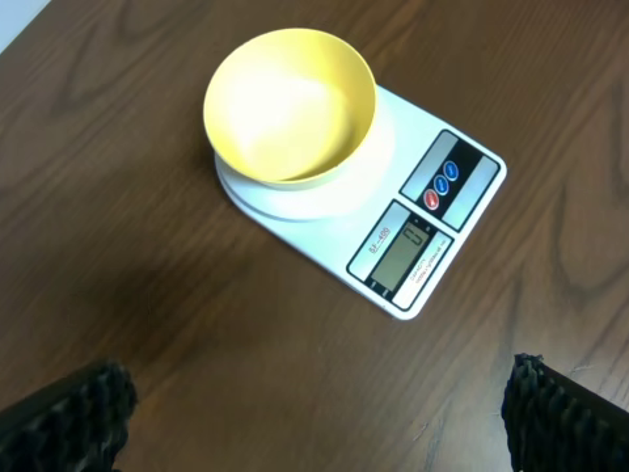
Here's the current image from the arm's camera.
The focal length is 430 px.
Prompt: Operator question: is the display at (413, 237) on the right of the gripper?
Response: Yes

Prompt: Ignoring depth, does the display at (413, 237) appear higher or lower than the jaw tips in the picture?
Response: Higher

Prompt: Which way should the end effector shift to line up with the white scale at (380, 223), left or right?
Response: Right

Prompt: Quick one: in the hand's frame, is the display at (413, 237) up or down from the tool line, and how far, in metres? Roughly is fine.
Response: 0.07 metres down

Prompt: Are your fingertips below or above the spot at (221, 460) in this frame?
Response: Above

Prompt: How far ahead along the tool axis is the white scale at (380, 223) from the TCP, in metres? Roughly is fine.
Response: Approximately 0.22 metres

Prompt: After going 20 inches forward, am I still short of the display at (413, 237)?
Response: No

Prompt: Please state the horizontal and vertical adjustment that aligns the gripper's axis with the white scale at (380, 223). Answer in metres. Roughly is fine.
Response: 0.04 metres right, then 0.06 metres down

